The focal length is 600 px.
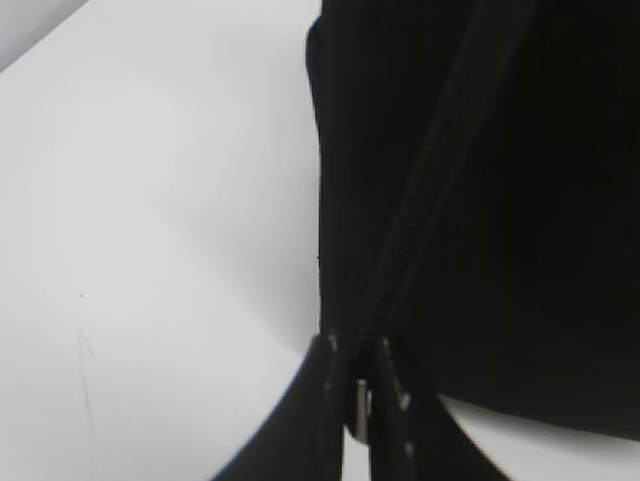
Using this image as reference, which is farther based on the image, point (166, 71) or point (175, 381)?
point (166, 71)

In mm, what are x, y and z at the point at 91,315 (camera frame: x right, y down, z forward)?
(-102, 34, 275)

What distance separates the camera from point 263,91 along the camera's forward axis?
0.33 meters

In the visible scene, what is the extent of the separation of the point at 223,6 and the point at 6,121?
5.48 inches

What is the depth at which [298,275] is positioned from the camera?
0.884 feet

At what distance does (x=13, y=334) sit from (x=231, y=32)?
20.0 cm

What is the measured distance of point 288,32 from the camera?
0.34 m

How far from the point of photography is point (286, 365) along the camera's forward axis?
0.25 meters

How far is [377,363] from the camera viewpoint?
105mm

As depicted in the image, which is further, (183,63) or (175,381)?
(183,63)

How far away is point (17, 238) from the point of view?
30.2 cm

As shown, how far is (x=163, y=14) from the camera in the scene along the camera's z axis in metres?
0.37

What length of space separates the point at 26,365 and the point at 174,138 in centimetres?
13.0

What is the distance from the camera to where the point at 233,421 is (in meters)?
0.24

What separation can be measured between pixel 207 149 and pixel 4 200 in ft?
0.34

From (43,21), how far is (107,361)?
230mm

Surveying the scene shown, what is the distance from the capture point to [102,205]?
30.2 cm

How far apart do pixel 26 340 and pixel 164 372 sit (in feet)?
0.23

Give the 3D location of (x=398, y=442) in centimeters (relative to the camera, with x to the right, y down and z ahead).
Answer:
(1.1, 2.8, 8.2)

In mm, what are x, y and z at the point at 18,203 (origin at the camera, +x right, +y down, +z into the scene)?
(-151, -19, 311)
